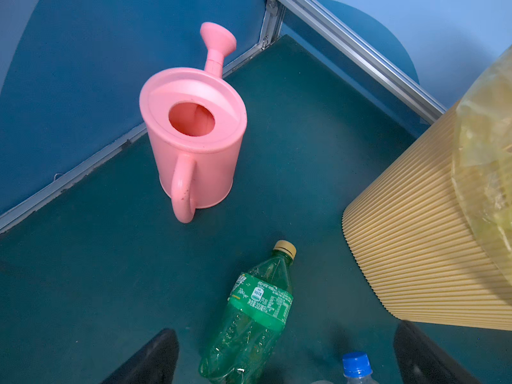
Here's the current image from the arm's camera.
(1) How far forward of the tool tip is the pink watering can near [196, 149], along the tool axis? Answer in a sentence.
Solution: The along-axis distance from the fingertips to the pink watering can works out to 12.5 cm.
(2) left shift needed to align gripper with the pink watering can? (Y/N)
Solution: Y.
(3) In the robot's wrist image, does the tool tip move up or down to aim at the pink watering can? Answer in a sentence.
Solution: For the jaws to point directly at the pink watering can, the camera frame direction is up.
